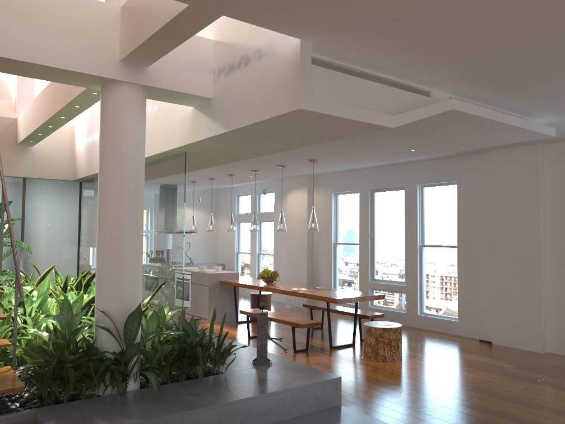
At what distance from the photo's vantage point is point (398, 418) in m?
4.05

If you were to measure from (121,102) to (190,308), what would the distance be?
19.1 ft

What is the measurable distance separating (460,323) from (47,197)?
6397mm

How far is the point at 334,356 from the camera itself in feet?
20.0

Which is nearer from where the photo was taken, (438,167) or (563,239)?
(563,239)

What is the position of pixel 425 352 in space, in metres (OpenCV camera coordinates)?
(1.83, 1.80, 6.36)

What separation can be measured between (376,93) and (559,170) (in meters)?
3.93

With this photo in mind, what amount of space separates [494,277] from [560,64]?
4.05m

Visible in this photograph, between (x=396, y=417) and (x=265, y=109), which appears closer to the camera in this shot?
(x=265, y=109)

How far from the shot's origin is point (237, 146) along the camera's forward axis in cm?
444

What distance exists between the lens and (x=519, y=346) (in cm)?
660

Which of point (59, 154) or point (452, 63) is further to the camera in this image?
point (59, 154)

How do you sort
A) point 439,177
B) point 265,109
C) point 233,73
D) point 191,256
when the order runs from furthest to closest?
point 191,256 → point 439,177 → point 233,73 → point 265,109

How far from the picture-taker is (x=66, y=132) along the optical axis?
24.3 ft

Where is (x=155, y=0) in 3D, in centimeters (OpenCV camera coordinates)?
(-78, -130, 305)

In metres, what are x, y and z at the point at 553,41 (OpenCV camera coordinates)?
(1.70, -1.07, 3.11)

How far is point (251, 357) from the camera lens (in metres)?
4.51

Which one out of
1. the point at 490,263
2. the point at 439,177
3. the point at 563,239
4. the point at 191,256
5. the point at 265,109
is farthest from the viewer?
the point at 191,256

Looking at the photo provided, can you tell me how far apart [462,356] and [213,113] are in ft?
14.4

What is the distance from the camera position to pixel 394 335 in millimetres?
5881

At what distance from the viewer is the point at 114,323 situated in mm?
3511

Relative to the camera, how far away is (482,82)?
3.94 meters

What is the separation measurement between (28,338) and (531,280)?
5.87m
